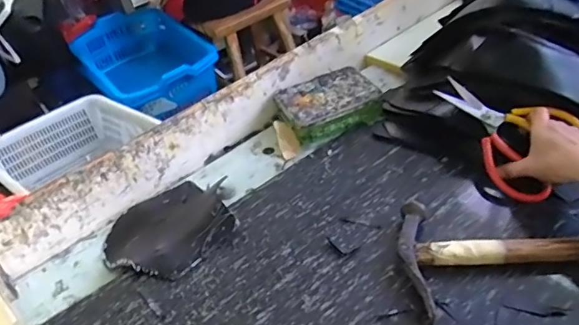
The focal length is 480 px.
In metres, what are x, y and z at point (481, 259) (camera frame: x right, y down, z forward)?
(0.207, 0.105, 0.523)

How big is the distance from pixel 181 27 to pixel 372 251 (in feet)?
6.10

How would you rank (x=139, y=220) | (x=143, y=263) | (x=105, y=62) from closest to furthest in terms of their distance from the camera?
1. (x=143, y=263)
2. (x=139, y=220)
3. (x=105, y=62)

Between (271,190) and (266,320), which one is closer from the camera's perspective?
(266,320)

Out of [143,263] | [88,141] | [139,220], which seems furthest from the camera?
[88,141]

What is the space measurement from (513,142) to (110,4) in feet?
8.18

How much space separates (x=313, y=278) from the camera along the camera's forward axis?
0.55m

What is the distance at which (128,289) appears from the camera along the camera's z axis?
0.56 meters

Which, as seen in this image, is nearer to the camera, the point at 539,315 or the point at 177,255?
the point at 539,315

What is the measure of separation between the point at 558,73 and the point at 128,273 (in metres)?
0.63

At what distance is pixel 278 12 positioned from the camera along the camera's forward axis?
2296 mm

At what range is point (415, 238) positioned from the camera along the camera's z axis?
0.56m

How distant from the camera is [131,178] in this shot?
698mm

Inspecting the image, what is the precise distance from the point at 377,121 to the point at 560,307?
0.40 metres

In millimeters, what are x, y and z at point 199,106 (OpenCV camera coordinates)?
(-137, -86, 741)

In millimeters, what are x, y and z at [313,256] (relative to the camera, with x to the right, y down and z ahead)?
(28, 111, 570)

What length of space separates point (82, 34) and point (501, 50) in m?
1.86

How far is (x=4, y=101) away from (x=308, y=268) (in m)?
1.57

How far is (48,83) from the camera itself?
2242 mm

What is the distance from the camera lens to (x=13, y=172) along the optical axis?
1323mm

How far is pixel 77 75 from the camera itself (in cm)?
204.5

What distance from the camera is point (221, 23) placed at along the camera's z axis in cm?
205.9
